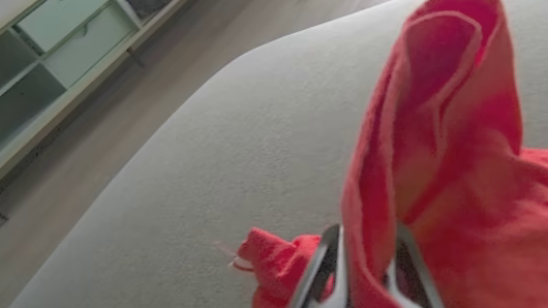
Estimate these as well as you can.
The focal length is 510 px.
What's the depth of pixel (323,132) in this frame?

Close to 0.348 metres.

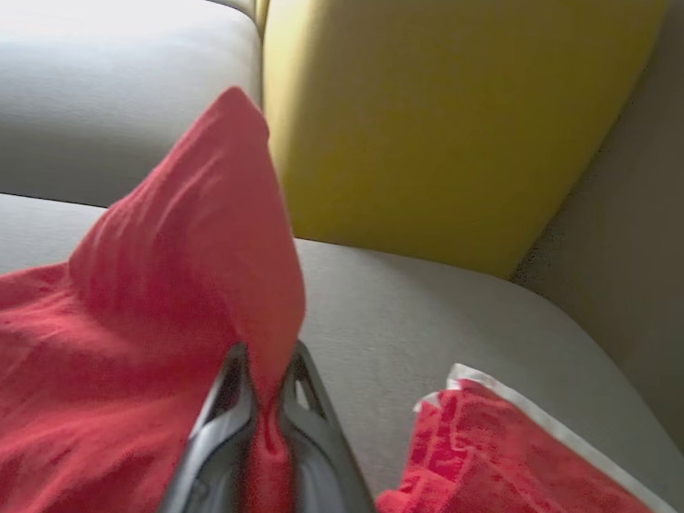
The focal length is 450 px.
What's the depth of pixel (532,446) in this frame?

Close to 0.208 metres.

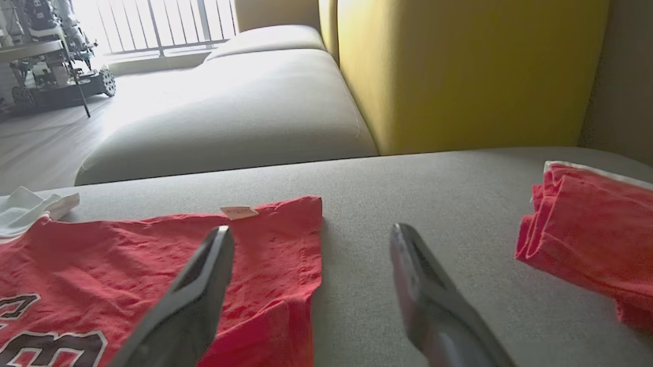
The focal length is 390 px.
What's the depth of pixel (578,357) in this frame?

Close to 0.222 metres.

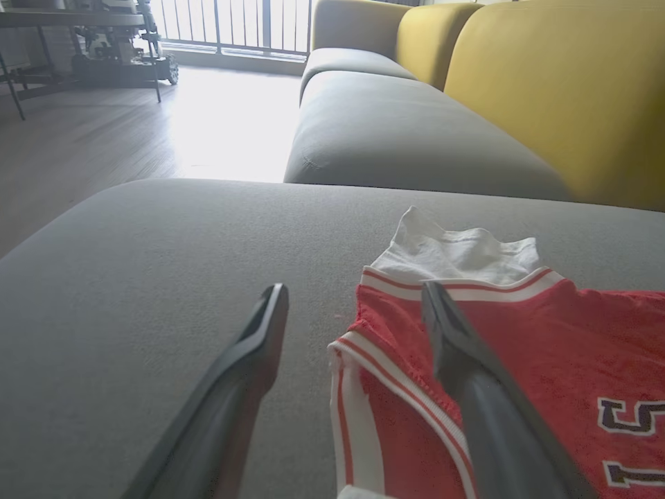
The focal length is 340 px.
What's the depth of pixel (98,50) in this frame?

Close to 2.468 metres.

